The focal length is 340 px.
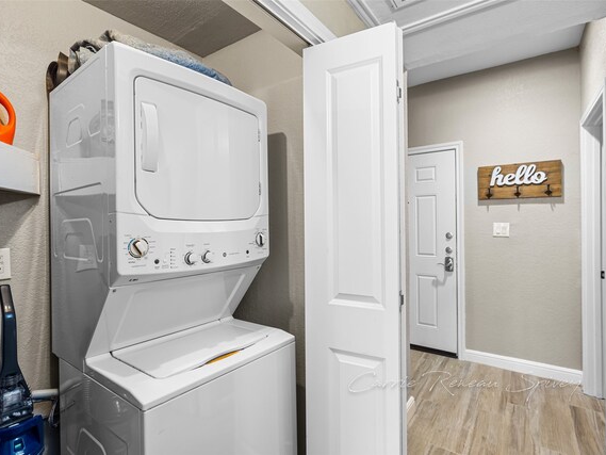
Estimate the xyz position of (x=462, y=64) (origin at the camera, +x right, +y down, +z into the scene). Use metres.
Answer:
(1.40, -1.43, 3.03)

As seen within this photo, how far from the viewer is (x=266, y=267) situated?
184cm

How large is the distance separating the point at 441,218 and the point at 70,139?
3.10 metres

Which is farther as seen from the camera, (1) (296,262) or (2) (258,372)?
(1) (296,262)

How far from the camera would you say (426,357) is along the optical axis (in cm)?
339

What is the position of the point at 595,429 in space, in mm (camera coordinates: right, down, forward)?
(1874, 1296, 2233)

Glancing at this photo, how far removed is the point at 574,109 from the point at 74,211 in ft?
11.5

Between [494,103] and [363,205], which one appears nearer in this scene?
[363,205]

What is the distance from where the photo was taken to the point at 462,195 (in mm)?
3286

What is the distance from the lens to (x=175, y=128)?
3.89 ft

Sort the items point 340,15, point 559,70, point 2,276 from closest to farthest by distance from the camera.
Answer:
point 2,276, point 340,15, point 559,70

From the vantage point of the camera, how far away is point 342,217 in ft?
4.78

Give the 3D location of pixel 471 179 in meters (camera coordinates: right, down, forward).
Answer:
(1.58, -0.45, 3.25)

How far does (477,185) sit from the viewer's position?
10.5 feet

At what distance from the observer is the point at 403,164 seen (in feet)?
5.10

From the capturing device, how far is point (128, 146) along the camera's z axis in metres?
1.04

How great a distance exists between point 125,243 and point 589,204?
10.4 feet

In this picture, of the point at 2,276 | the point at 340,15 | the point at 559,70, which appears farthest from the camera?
the point at 559,70

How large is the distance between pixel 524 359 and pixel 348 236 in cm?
262

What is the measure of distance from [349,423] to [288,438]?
0.28 m

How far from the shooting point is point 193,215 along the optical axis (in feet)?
4.06

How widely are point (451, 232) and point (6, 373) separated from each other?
10.9ft

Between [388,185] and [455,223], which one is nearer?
[388,185]
